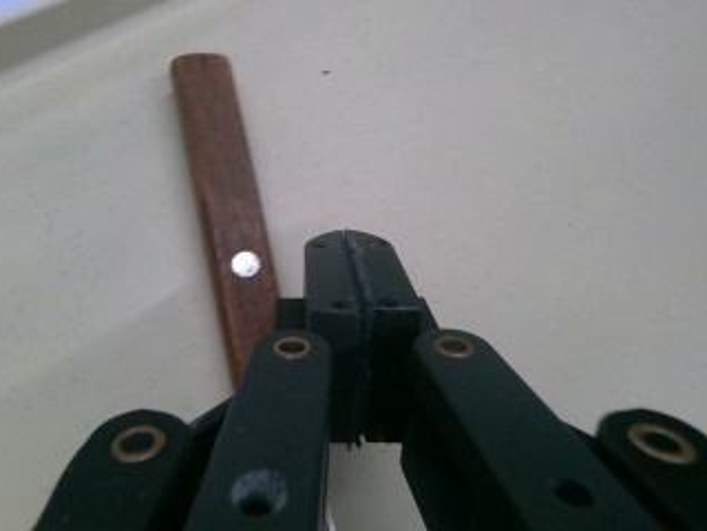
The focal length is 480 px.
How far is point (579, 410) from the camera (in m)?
0.125
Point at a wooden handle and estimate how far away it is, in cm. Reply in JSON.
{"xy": [202, 71], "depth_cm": 13.0}
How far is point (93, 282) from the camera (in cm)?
11.0
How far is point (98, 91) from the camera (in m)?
0.129
